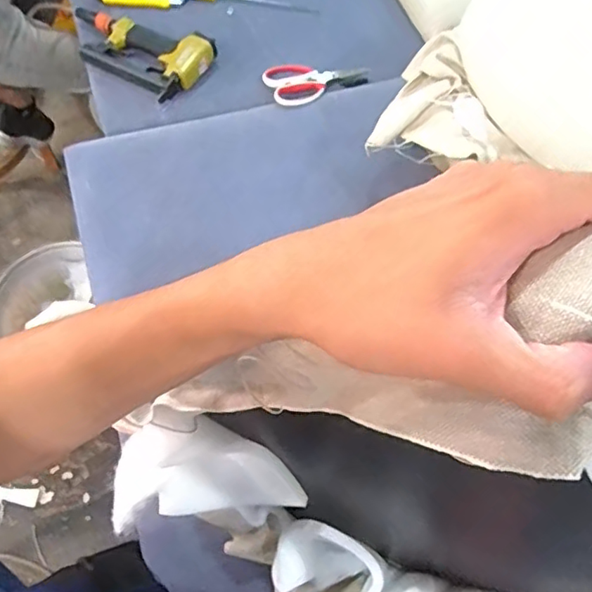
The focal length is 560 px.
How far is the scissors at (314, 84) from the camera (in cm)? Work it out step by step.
Edges: (261, 79), (367, 79)
Actual size across the line of sight ~ 17.8 cm
Size in pixels = 367 - 261 = 106 px
Distance = focal length * actual size / size in pixels = 560 * 17.8 / 106 = 94.0 cm
